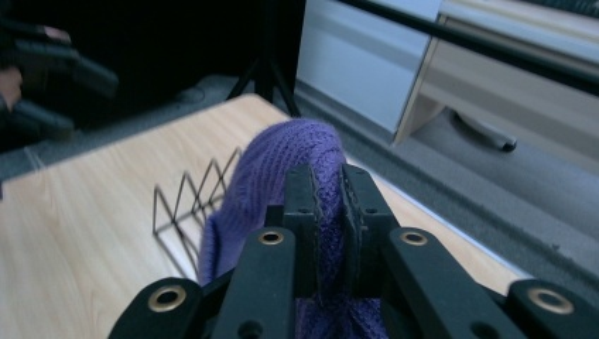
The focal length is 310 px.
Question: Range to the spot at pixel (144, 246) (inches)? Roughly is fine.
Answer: 17 inches

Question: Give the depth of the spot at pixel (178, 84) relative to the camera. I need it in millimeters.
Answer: 1735 millimeters

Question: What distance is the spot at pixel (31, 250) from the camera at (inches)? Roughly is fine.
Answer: 17 inches

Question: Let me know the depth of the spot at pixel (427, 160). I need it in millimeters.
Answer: 1572 millimeters

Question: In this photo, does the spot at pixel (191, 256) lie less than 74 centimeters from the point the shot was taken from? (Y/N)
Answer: Y

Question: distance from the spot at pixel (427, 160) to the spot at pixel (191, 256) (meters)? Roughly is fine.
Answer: 1.41 meters

